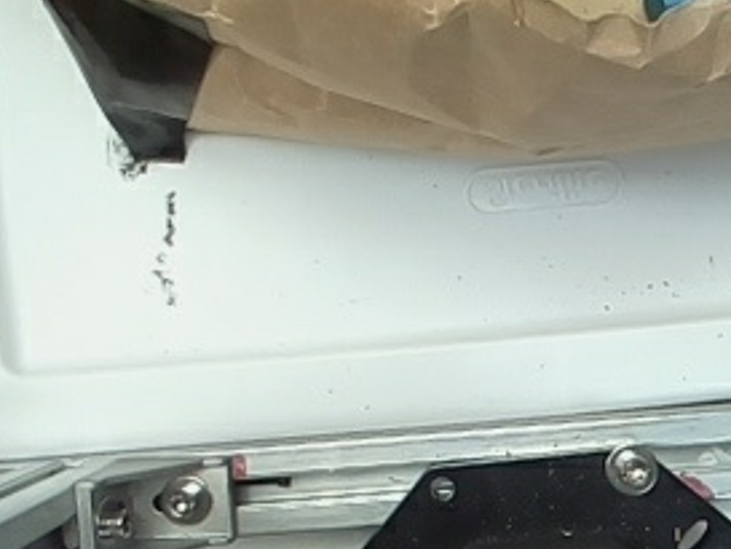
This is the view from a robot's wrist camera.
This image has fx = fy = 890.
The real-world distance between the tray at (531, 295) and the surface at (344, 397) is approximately 2.6 inches.
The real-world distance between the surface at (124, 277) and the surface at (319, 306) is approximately 2.5 inches.
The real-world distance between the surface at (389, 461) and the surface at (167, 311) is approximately 3.3 inches.
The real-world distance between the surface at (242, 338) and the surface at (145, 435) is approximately 1.7 inches.
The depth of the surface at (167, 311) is 11.2 inches.
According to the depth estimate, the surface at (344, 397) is 10.8 inches from the camera.
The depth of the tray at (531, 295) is 10.7 inches.
